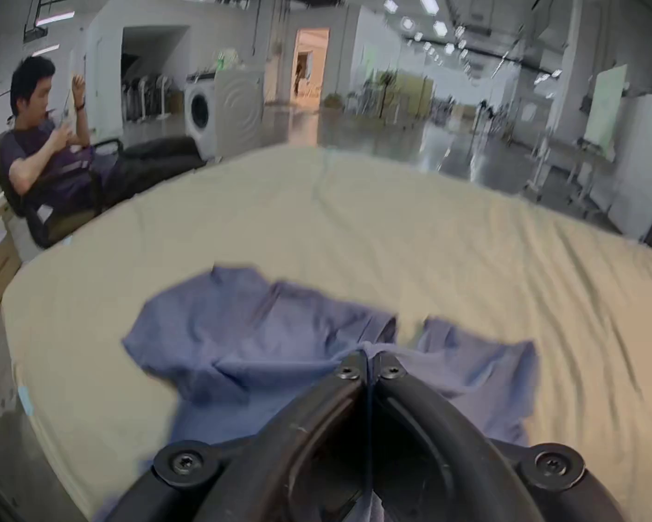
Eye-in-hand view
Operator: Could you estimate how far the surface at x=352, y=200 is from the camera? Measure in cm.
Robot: Estimated at 61.9 cm.
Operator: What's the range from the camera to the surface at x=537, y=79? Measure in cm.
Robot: 390.0 cm from the camera.
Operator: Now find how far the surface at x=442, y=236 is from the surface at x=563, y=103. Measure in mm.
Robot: Estimated: 5877 mm.
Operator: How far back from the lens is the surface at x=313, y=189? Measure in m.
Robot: Maybe 0.663 m.
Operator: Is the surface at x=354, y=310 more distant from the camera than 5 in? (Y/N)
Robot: Y
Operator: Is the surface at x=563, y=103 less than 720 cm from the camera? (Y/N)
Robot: Y
